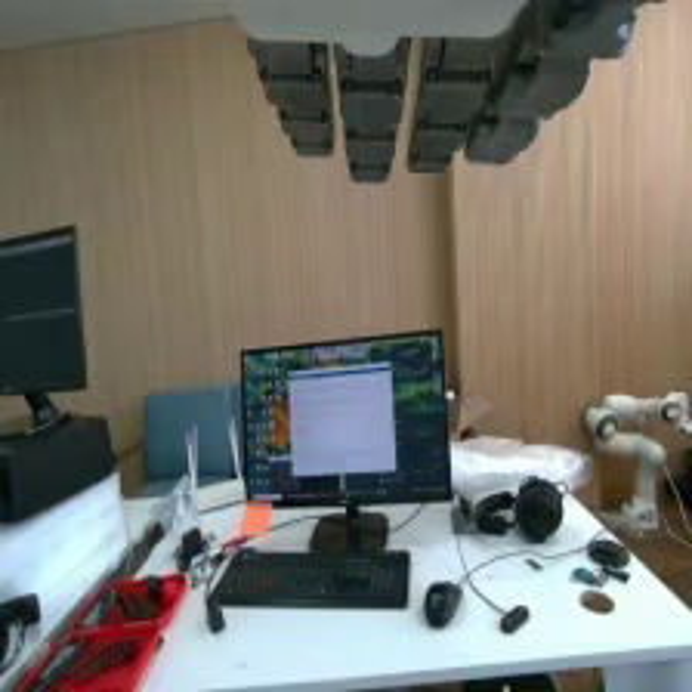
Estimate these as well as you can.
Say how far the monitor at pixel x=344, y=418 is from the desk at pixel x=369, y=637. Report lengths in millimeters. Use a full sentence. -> The monitor at pixel x=344, y=418 and the desk at pixel x=369, y=637 sit about 415 mm from each other.
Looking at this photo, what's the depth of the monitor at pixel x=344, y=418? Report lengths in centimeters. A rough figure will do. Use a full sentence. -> Along the camera's viewing axis, the monitor at pixel x=344, y=418 is 111 cm out.
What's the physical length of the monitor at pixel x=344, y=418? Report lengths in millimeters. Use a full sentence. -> The physical length of the monitor at pixel x=344, y=418 comes to roughly 538 mm.
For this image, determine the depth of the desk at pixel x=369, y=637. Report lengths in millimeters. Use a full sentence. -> Measured from the camera, the desk at pixel x=369, y=637 is 813 mm away.
